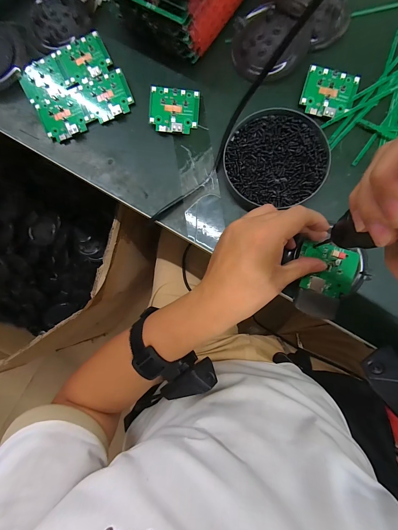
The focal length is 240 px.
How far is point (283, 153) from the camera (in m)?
0.27
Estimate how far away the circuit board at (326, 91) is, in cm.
28.4
